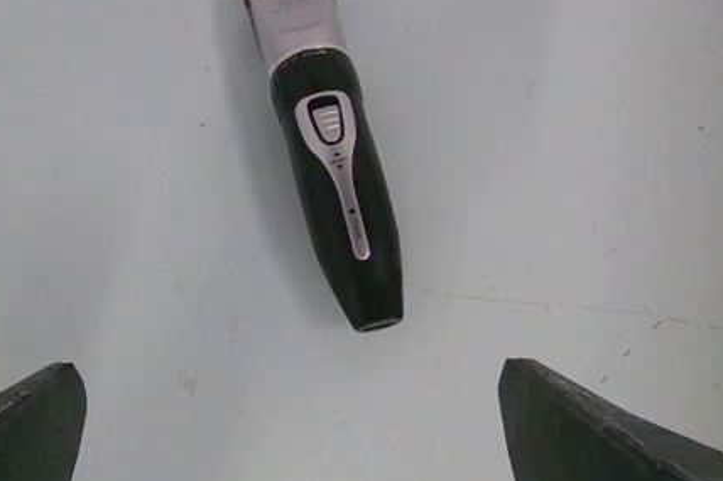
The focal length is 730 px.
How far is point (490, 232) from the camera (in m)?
0.333
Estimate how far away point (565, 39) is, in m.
0.359
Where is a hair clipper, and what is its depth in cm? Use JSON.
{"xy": [289, 0], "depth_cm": 34.3}
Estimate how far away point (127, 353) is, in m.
0.328
